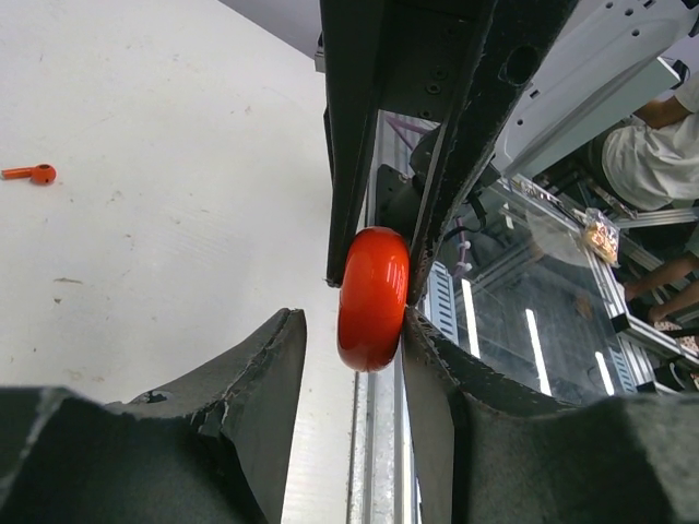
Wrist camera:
In this picture, how far from the camera is the red earbud at (31, 173)? Use cm. Return JSON.
=> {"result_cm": 31.1}
In this picture, how far from the camera is pixel (296, 438)? Use cm. Return JSON.
=> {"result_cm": 32.0}
If I drew a straight line from the red earbud at (31, 173) to pixel (377, 22), how long would it be? Use cm. Return JSON.
=> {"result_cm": 31.4}
Looking at this photo, what's the depth of pixel (343, 74)? Use cm. Return JSON.
=> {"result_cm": 11.8}
Less than 30 cm from the camera: is that where pixel (419, 251) is? Return JSON.
=> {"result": true}
Pixel (202, 100) farther than pixel (377, 22) by? Use cm. Return JSON.
=> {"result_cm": 35.2}
Distance of pixel (434, 442) from the lens? Use cm. Return JSON.
=> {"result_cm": 8.0}
